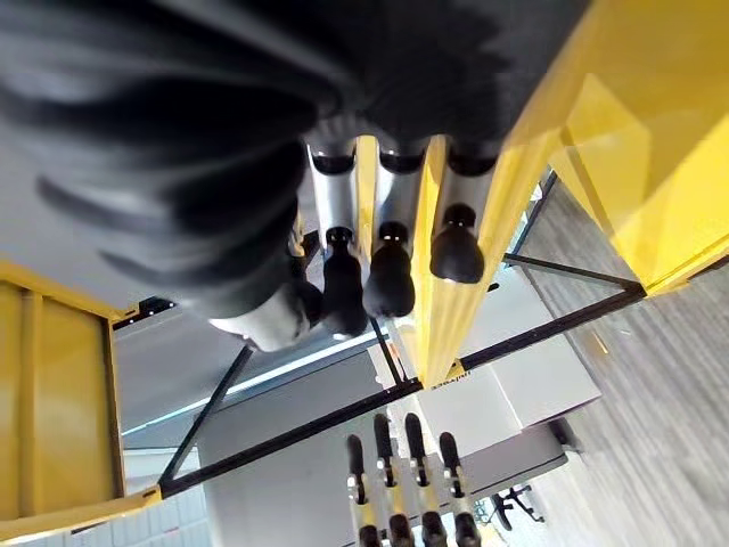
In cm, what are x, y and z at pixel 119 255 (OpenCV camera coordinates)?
(-4.4, -0.7, 7.0)

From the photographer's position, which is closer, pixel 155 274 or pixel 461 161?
pixel 155 274

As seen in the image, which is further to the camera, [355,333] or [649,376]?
[649,376]

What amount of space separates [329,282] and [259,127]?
0.063 m

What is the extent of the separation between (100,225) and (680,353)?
1357mm

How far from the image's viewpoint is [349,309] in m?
0.108

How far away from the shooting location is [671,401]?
1.098 meters

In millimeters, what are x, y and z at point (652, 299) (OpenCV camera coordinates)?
(862, 24, 1018)

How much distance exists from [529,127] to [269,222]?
0.347ft

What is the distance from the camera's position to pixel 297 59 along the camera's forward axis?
62 mm

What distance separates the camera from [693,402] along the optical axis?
101.0cm

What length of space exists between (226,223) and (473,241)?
2.76 inches

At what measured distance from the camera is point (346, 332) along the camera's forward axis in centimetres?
10.9

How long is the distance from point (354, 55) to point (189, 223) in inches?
1.79

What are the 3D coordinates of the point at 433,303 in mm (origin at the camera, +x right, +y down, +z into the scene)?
(50, 8, 209)

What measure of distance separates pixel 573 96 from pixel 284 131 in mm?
125

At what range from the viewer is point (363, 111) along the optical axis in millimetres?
86

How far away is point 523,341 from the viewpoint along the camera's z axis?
2.432ft

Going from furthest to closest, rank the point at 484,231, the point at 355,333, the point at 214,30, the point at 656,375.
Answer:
the point at 656,375 > the point at 484,231 > the point at 355,333 > the point at 214,30

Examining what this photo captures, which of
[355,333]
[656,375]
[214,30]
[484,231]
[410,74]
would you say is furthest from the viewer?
[656,375]

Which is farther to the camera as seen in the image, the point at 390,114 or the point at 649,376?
the point at 649,376

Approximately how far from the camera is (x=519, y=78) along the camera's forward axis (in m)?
0.087

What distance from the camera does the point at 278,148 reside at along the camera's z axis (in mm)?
67
